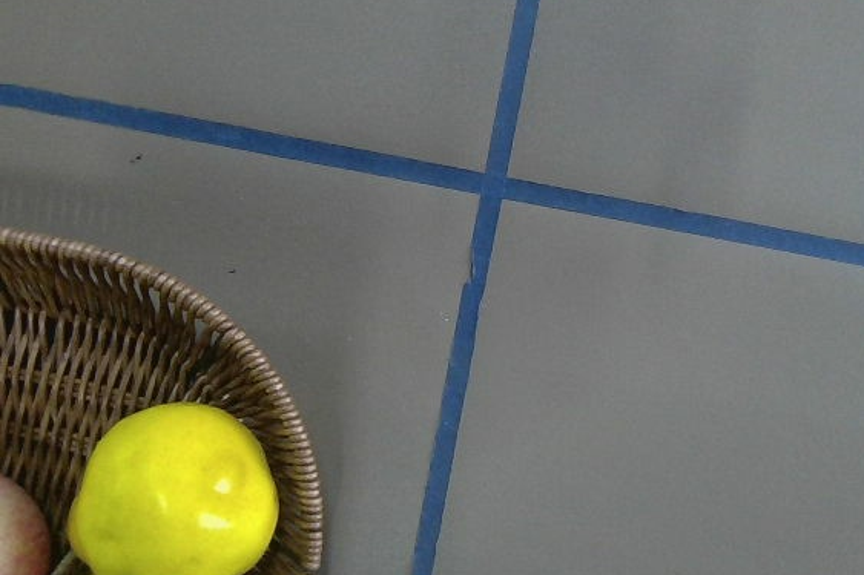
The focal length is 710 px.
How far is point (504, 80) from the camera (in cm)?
32.0
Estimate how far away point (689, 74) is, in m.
0.32
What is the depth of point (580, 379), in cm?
33.1
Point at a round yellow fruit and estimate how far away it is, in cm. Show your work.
Location: (175, 508)
Opposite edges: (105, 436), (242, 572)
Span in the image = √((242 − 105)² + (572 − 436)²) = 193 px
Physical span ≈ 7.3 cm
Depth = focal length × physical span ÷ span in the image = 710 × 7.3 ÷ 193 = 26.9 cm
